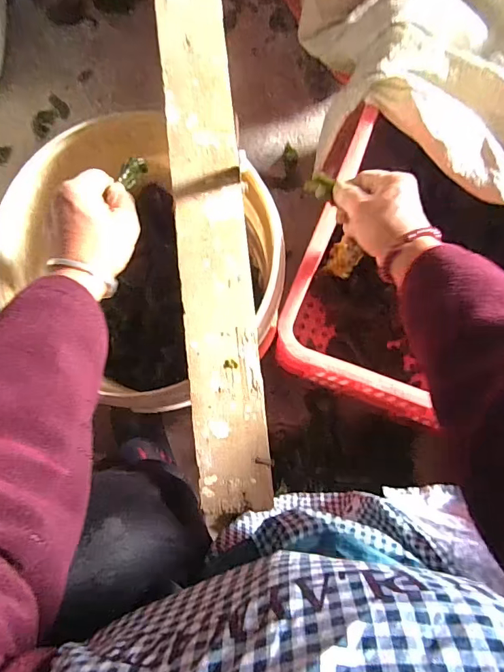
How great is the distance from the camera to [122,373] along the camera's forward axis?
0.588m

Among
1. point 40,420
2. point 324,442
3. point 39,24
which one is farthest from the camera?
point 39,24

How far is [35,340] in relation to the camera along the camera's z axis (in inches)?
11.73

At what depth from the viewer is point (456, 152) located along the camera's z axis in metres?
0.569

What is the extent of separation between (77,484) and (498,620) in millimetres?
258

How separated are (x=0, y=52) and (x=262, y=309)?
0.914 meters

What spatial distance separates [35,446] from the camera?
0.271 m

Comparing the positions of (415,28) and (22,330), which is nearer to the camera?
(22,330)

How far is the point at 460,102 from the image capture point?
55.5 cm

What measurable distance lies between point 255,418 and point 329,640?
23.5 centimetres

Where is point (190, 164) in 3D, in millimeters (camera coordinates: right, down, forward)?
(-59, -156, 409)

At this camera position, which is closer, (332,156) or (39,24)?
(332,156)

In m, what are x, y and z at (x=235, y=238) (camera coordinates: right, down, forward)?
(-0.016, -0.085, 0.395)

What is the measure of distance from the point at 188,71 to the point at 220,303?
0.746 feet

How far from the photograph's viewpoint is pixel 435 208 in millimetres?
728

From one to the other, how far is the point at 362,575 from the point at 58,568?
20.7cm

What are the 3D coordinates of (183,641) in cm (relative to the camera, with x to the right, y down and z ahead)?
(-2.7, 12.1, 15.9)

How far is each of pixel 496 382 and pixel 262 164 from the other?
0.707 m

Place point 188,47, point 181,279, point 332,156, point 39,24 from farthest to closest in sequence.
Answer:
1. point 39,24
2. point 332,156
3. point 188,47
4. point 181,279

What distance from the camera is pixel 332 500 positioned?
1.868ft

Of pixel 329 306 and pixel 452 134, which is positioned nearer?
pixel 452 134

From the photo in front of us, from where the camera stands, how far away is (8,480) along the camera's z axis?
25.0cm

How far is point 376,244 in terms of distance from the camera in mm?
414
